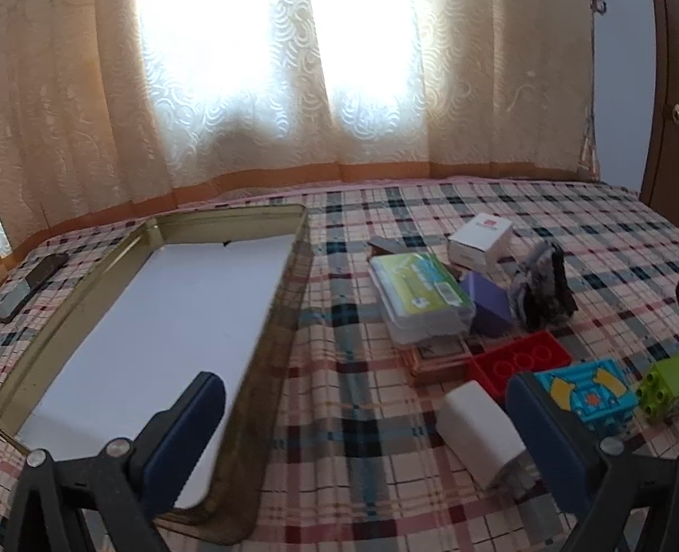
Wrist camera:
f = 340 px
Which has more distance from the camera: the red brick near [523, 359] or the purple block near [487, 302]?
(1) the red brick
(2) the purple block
(2) the purple block
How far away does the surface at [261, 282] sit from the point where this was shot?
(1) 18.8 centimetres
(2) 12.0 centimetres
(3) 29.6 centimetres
(3) 29.6 centimetres
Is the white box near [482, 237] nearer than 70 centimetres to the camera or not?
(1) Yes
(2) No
(1) Yes
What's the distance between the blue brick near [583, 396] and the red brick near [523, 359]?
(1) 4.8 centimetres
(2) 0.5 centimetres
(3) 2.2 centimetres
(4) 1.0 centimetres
(1) 4.8 centimetres
